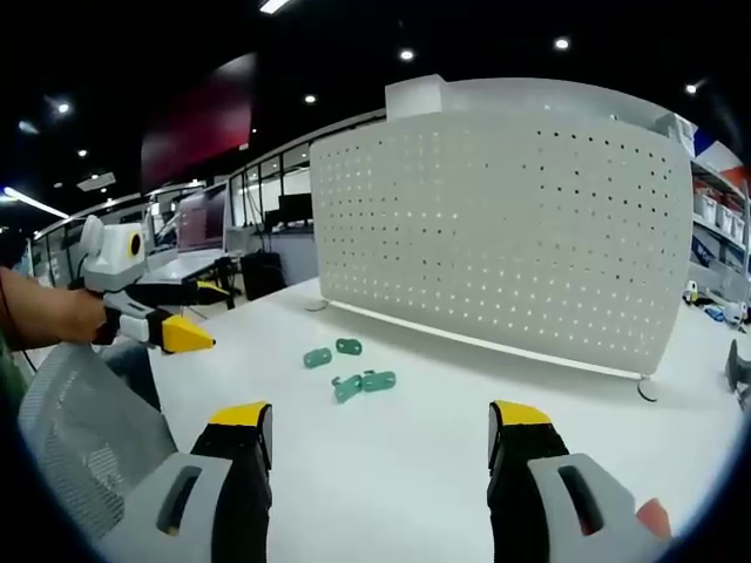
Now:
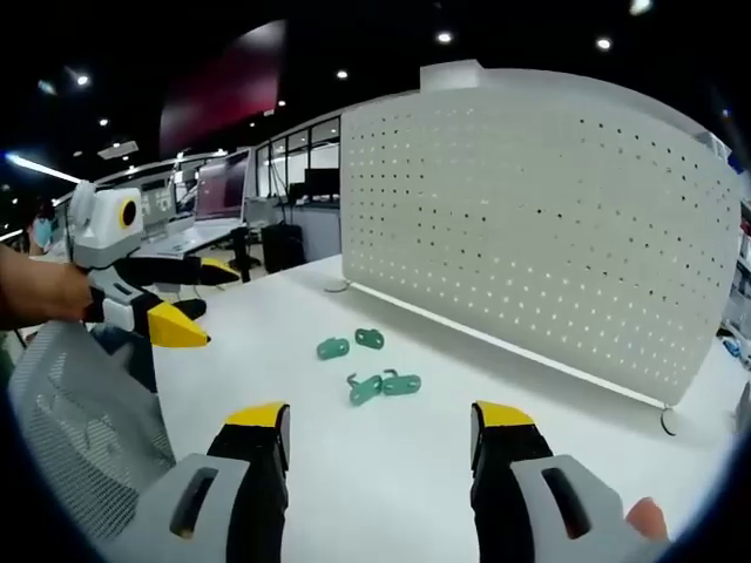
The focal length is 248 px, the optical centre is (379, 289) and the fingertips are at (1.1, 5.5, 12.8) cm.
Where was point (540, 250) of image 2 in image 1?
[508, 254]
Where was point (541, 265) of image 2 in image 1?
[511, 267]
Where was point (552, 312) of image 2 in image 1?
[525, 309]
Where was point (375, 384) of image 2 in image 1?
[356, 383]
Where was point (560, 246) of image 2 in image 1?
[526, 248]
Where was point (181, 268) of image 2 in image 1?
[181, 293]
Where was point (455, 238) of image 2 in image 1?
[424, 252]
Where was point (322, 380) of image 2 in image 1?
[308, 385]
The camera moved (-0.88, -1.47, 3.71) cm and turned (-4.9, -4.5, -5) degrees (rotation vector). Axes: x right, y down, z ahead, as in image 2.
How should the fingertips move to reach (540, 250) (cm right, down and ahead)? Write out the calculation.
Match in image 1: (508, 254)
Lens distortion: too large to triangulate
Depth by eye ≈ 26.3 cm
Right of the camera ≈ 20.2 cm
Down from the camera ≈ -5.0 cm
From the fingertips = (right, down, depth) - fingertips = (20.2, -5.0, 26.3) - (1.1, 5.5, 12.8) = (19.1, -10.5, 13.5) cm
Between the fingers? no
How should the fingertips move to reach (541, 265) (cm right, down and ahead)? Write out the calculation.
Match in image 1: (511, 267)
Lens distortion: too large to triangulate
Depth by eye ≈ 26.7 cm
Right of the camera ≈ 20.6 cm
Down from the camera ≈ -3.1 cm
From the fingertips = (right, down, depth) - fingertips = (20.6, -3.1, 26.7) - (1.1, 5.5, 12.8) = (19.5, -8.6, 13.9) cm
Between the fingers? no
